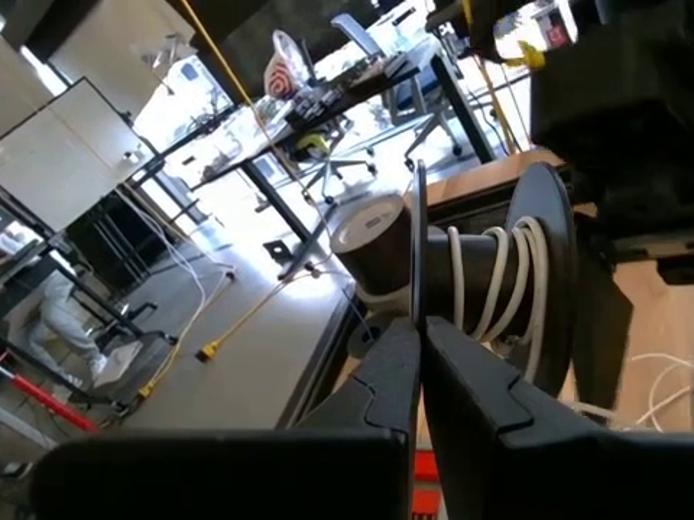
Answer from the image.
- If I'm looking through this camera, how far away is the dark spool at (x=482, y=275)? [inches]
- 5.4 in
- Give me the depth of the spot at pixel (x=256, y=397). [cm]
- 220.1 cm
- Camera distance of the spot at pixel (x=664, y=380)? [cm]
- 34.7 cm
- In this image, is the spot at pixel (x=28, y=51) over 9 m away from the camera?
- no
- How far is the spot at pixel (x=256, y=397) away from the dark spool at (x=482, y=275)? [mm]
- 2210 mm
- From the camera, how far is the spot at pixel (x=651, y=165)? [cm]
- 17.6 cm
